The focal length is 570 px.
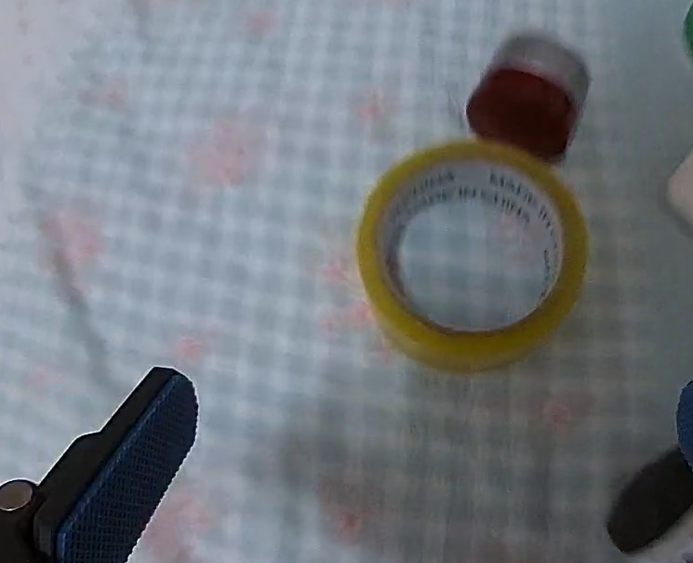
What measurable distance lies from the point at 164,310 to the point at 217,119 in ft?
0.369

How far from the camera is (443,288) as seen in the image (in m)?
0.260

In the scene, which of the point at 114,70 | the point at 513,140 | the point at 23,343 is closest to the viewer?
the point at 513,140

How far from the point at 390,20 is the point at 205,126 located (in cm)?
12.6

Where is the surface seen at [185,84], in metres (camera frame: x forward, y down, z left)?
(0.327, -0.117, 0.102)

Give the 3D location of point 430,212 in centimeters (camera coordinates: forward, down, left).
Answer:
(27.2, -3.3, -4.0)

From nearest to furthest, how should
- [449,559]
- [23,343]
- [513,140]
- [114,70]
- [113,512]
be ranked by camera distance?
[113,512], [449,559], [513,140], [23,343], [114,70]

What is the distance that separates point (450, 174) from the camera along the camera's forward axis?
0.256 metres

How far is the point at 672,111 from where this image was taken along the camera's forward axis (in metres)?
0.265

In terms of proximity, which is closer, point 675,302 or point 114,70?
point 675,302

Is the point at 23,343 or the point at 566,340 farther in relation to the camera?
the point at 23,343

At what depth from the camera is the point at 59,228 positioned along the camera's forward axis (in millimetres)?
311

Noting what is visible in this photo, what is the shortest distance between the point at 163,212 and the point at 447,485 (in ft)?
0.655

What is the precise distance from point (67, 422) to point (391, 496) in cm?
17.1

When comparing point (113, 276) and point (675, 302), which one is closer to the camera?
point (675, 302)

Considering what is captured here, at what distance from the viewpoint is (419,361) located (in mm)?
245

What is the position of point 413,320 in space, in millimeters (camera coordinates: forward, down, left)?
(227, 16, -26)

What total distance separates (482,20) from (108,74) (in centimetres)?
24.6

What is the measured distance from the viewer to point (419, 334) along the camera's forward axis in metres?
0.225

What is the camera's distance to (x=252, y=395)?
0.851 ft

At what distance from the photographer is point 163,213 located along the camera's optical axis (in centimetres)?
30.0

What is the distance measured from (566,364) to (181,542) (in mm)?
195

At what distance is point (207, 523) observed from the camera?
24.2 cm
